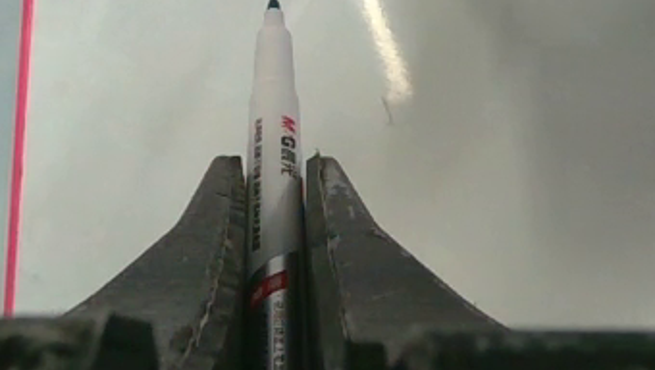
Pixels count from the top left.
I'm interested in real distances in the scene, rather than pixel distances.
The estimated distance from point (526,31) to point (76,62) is 19.6 centimetres.
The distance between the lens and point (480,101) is 26.7 centimetres.
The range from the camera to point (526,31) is 25.5 centimetres.
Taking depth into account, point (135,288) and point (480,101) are 19.5 centimetres apart.
